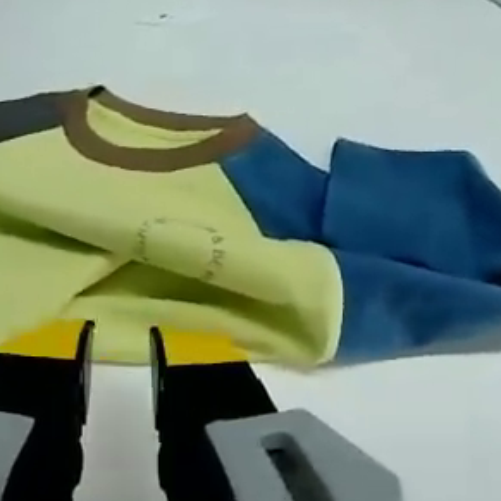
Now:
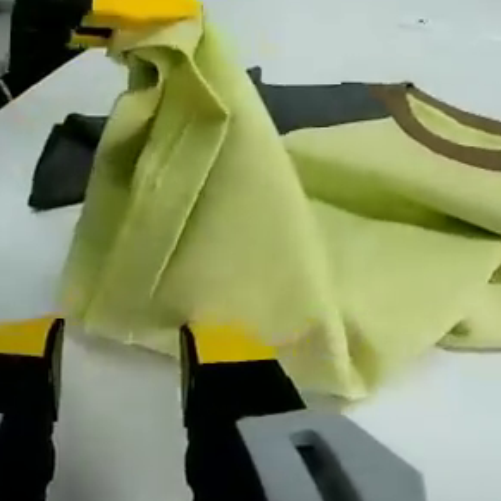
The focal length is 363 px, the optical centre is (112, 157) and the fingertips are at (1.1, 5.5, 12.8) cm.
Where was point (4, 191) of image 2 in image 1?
out of view
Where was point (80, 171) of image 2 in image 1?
out of view
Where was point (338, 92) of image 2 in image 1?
[24, 105]
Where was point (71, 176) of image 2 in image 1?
out of view
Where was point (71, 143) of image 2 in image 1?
out of view
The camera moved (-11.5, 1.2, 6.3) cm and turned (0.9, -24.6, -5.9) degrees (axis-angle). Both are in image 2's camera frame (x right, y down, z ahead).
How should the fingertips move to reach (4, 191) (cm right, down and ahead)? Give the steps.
Same point in image 1: out of view, so can't triangulate
Estimated depth ≈ 30.9 cm
Right of the camera ≈ -9.5 cm
Down from the camera ≈ 3.0 cm
From the fingertips = (right, down, depth) − fingertips = (-9.5, 3.0, 30.9) − (1.1, 5.5, 12.8) = (-10.6, -2.5, 18.1) cm
Between the fingers? no
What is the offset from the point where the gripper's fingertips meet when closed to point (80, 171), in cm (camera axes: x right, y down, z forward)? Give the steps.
Same point in image 1: out of view, so can't triangulate
Estimated depth ≈ 27.8 cm
Right of the camera = (x − centre x) × depth / focal length = (80 − 112) × 27.8 / 363 = -2.5 cm
Down from the camera = (y − centre y) × depth / focal length = (171 − 157) × 27.8 / 363 = 1.1 cm
From the fingertips = (right, down, depth) − fingertips = (-2.5, 1.1, 27.8) − (1.1, 5.5, 12.8) = (-3.6, -4.4, 15.0) cm
Between the fingers? no
